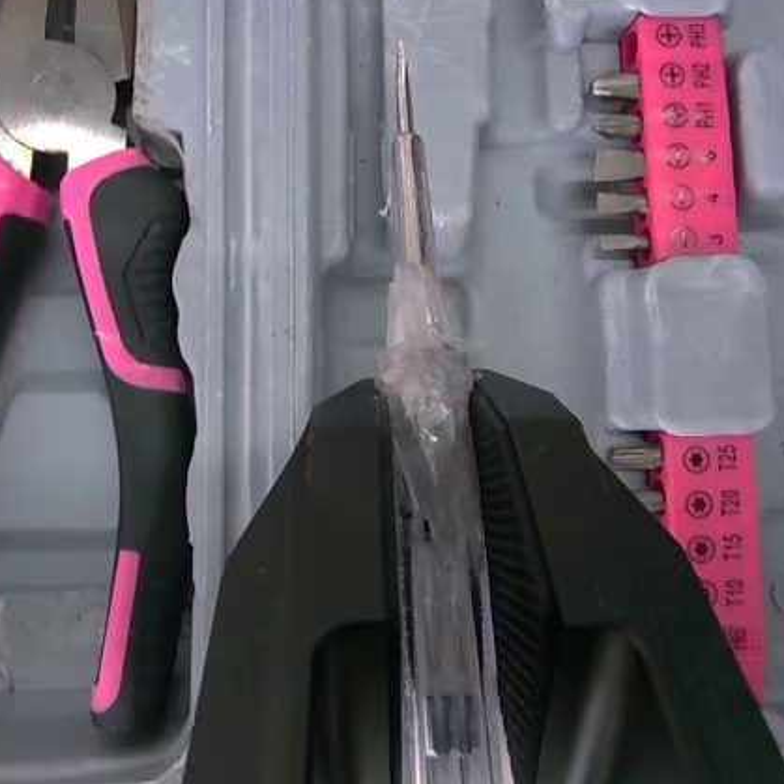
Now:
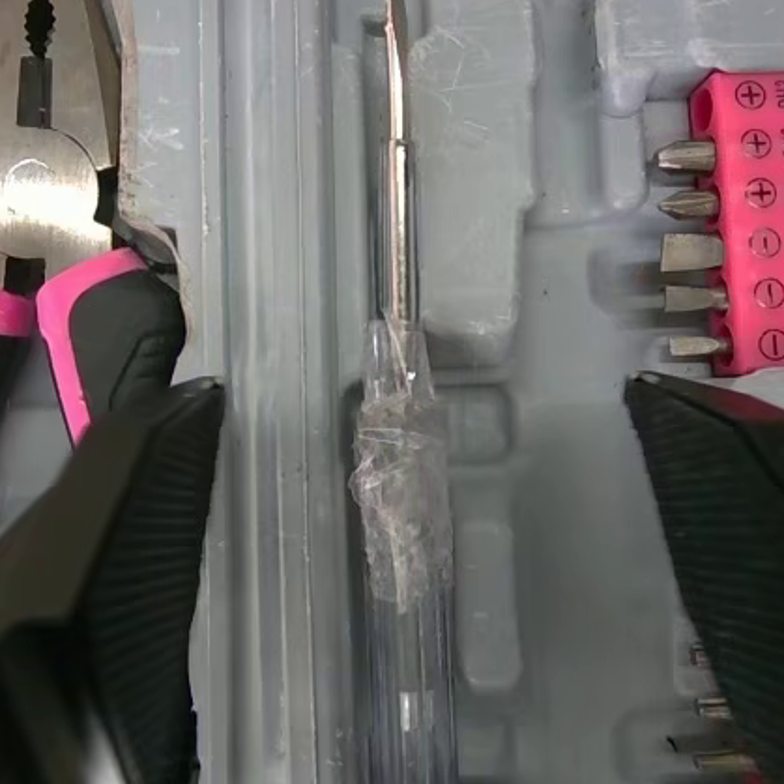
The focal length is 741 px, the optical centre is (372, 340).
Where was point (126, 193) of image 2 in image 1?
[140, 100]
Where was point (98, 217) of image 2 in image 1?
[115, 120]
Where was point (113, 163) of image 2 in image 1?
[128, 75]
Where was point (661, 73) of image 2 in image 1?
[596, 16]
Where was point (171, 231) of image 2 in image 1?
[178, 133]
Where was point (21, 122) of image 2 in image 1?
[48, 37]
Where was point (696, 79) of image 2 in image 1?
[626, 23]
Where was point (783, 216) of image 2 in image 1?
[693, 134]
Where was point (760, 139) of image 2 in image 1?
[676, 71]
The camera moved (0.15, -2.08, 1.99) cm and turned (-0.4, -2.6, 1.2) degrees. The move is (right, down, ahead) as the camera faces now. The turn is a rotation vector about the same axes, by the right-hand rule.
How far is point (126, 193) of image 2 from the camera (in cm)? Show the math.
Match in image 1: (140, 100)
Lens distortion: small
Corrected for the turn = (140, 100) rotated by (0.4, 2.6, -1.2) degrees = (171, 102)
Disparity in y = 102 - 193 = -91 px
Pixels from centre = 102 - 340 = -238 px
Depth = (focal length · move down - pixels from centre · move ahead) / disparity = (741 · (-2.08) - (-238) · 1.99) / (-91) = (-1541.28 - (-473.62)) / (-91) = -1067.66 / (-91) = 11.7 cm
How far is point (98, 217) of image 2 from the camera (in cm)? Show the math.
Match in image 1: (115, 120)
Lens distortion: small
Corrected for the turn = (115, 120) rotated by (0.4, 2.6, -1.2) degrees = (147, 123)
Disparity in y = 123 - 217 = -94 px
Pixels from centre = 123 - 340 = -217 px
Depth = (focal length · move down - pixels from centre · move ahead) / disparity = (741 · (-2.08) - (-217) · 1.99) / (-94) = (-1541.28 - (-431.83)) / (-94) = -1109.45 / (-94) = 11.8 cm
